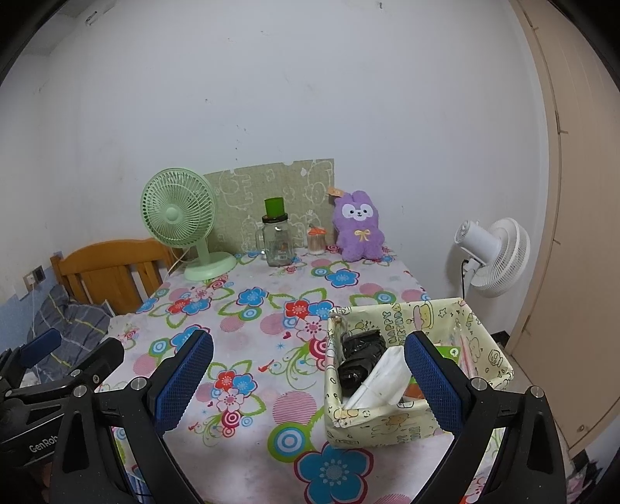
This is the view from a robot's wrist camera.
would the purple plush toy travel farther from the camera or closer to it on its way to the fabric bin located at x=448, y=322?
closer
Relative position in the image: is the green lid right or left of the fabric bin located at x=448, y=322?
left
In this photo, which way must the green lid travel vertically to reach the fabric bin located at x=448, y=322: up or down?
down
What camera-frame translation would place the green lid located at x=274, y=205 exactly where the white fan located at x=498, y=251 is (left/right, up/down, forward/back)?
706 mm right, then 111 mm down, then 21 mm back
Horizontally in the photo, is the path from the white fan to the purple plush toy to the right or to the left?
left
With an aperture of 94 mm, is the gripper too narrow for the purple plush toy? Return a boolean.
true
